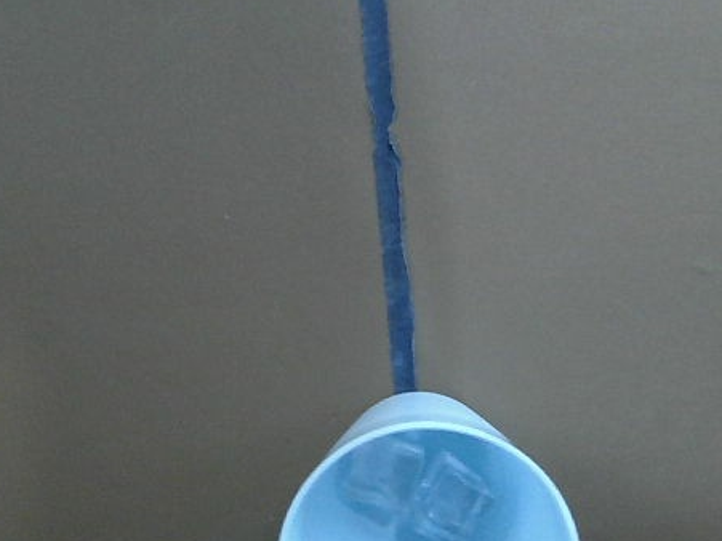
Question: The point at 132,328 — depth? (in inches) Tell me briefly.
Answer: Close to 10.6 inches.

Question: How far back from the lens is the point at 567,495? (in inches) Tell me briefly.
Answer: Estimated at 10.5 inches.

Question: Estimate how far from the lens the point at 40,296 is. (in inches) Tell me briefly.
Answer: Approximately 10.7 inches.

Question: camera to the point at 543,63 distance pls
(in inches) Tell me briefly.
Answer: 10.1 inches from the camera.

